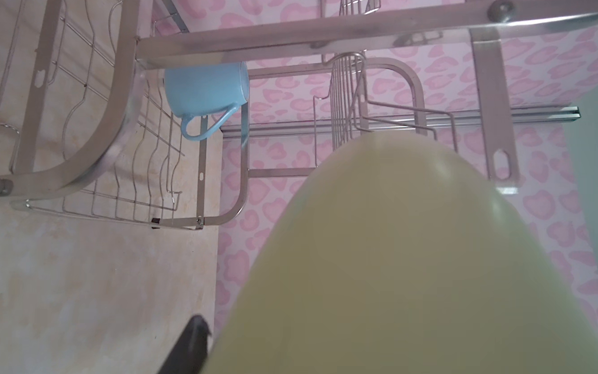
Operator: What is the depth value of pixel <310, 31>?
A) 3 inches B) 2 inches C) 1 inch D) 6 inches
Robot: D
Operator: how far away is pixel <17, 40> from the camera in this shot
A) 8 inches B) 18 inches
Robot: A
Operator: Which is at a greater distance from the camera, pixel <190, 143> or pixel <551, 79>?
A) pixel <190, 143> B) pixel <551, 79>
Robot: B
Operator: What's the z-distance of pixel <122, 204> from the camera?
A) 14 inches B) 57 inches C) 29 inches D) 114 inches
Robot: A
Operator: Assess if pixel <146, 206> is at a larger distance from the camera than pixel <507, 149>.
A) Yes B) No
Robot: A
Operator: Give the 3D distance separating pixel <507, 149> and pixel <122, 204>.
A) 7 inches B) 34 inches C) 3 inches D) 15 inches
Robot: D
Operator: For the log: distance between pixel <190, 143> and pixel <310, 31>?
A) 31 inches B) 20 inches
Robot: B
